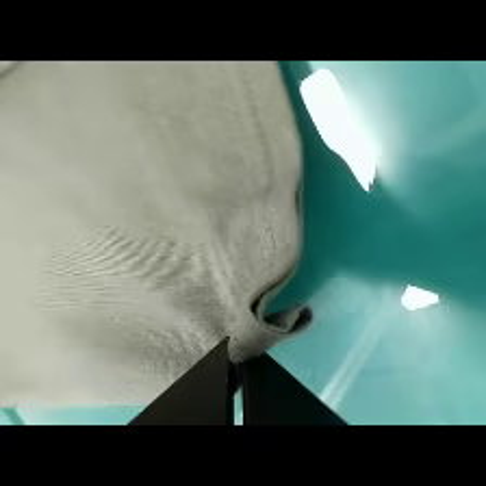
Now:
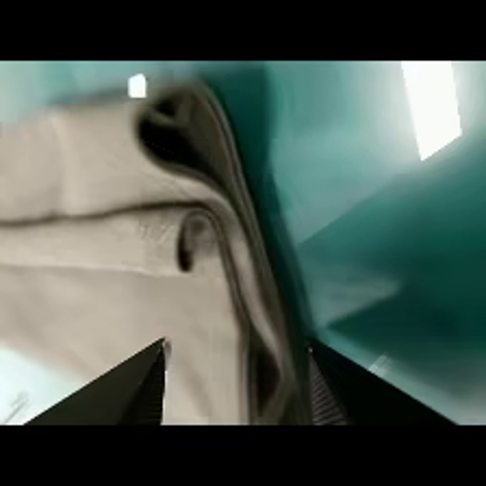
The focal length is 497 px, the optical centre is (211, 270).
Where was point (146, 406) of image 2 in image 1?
on the gripper
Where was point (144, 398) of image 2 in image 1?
on the gripper
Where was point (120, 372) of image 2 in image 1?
on the gripper
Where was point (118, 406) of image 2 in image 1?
on the gripper
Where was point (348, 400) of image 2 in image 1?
on the gripper
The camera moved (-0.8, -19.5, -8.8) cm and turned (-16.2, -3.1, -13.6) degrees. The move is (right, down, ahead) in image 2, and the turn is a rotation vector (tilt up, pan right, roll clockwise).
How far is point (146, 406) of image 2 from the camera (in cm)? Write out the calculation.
In image 1: it moves with the camera, so can't triangulate
Depth by eye: about 16.6 cm
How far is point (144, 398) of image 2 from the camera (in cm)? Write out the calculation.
In image 1: it moves with the camera, so can't triangulate
Depth by eye: about 16.3 cm
